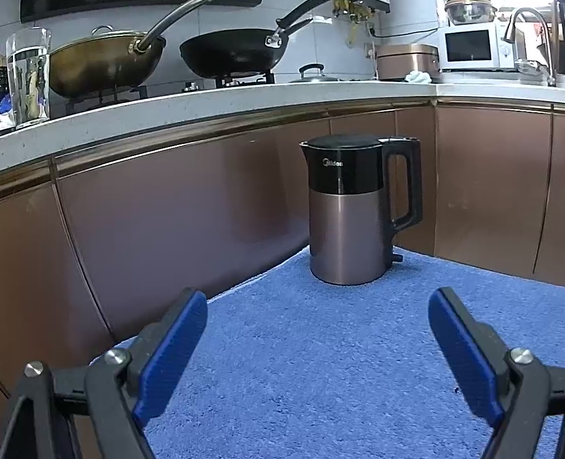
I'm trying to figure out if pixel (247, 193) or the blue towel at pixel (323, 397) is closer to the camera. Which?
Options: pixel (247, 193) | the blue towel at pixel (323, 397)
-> the blue towel at pixel (323, 397)
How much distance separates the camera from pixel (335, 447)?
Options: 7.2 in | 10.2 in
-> 10.2 in
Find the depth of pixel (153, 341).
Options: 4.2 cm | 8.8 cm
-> 8.8 cm
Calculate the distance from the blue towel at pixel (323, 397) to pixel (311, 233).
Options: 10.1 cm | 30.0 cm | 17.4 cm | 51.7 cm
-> 30.0 cm
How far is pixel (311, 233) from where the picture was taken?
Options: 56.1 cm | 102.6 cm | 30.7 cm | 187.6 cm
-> 56.1 cm
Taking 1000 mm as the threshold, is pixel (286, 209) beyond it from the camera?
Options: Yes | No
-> No
